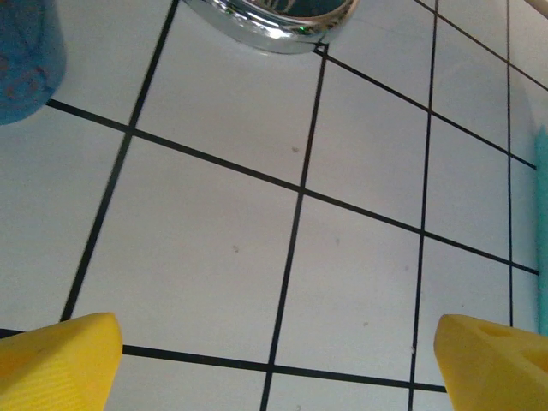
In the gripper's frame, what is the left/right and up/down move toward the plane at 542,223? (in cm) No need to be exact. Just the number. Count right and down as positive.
(24, 7)
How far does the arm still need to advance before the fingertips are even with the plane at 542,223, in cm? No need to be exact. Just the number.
20
